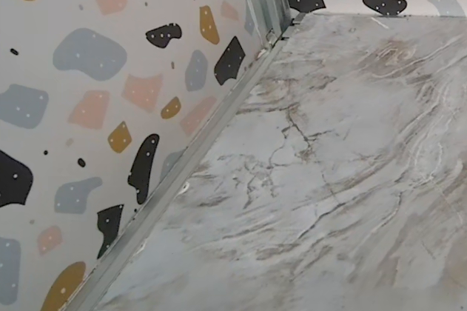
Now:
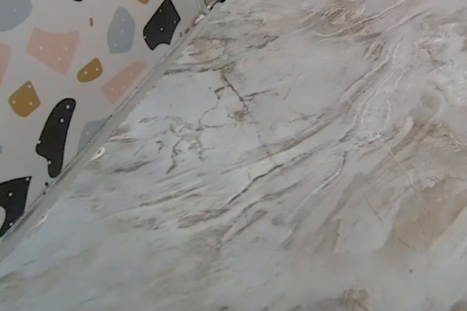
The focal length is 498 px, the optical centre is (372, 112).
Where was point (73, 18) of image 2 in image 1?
[158, 63]
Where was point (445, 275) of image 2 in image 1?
out of view
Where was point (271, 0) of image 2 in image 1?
[329, 40]
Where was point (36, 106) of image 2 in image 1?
[128, 142]
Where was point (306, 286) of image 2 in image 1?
out of view
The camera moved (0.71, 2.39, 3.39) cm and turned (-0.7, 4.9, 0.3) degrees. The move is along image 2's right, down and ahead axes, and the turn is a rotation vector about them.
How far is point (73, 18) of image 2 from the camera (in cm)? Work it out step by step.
In image 1: (158, 63)
Lens distortion: small, but non-square pixels can throw off triangulation
Depth ≈ 38.2 cm
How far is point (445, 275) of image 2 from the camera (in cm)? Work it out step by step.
In image 1: out of view, so can't triangulate
Depth ≈ 23.2 cm
